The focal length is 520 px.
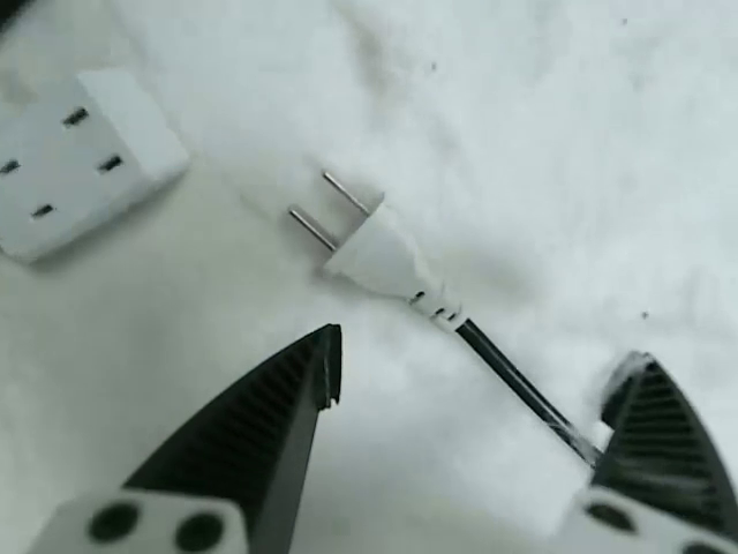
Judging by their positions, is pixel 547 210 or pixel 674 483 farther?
pixel 547 210

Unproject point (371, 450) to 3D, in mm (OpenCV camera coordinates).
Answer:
(3, 56, 164)

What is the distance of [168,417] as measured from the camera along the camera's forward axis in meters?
0.168

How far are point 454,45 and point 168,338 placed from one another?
114mm

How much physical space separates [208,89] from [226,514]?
10.0cm

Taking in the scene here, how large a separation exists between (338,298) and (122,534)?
0.281 feet

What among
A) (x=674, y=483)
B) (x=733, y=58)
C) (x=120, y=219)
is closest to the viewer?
(x=674, y=483)

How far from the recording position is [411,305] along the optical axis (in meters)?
0.145

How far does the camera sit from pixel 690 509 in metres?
0.078

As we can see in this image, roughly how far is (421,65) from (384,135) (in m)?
0.018

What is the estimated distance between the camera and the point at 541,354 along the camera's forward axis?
14.6 cm

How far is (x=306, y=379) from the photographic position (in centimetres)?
11.3

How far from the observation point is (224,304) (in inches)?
5.97

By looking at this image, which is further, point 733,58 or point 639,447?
point 733,58

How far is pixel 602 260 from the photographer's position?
0.442 ft

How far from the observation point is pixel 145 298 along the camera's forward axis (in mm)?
154

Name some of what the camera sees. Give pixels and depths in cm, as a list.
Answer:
- white outlet block [69, 155]: 13.2 cm
- white two-prong plug [370, 248]: 14.0 cm

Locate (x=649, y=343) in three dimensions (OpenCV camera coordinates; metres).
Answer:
(0.077, 0.019, 0.141)
